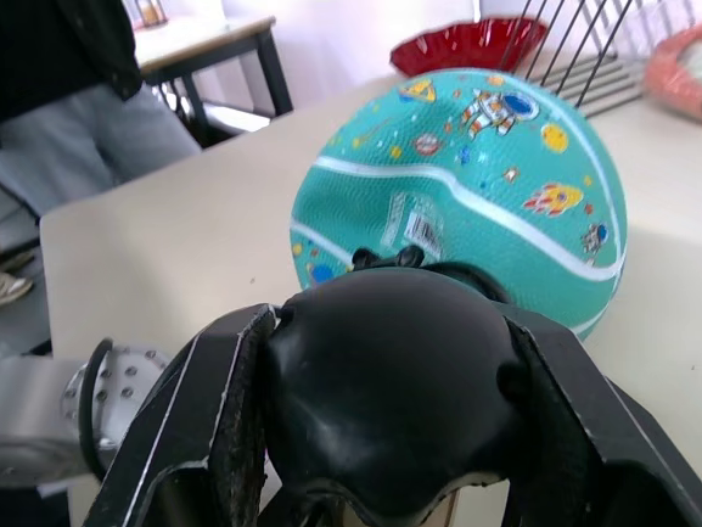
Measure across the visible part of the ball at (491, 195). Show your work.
True span ≈ 13.9 cm
Opposite edges: (314, 164), (625, 220)
Span in the image = sqrt((625 - 314)^2 + (220 - 164)^2) = 316 px
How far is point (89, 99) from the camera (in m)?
0.93
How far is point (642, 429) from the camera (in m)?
0.06
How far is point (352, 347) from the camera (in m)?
0.07
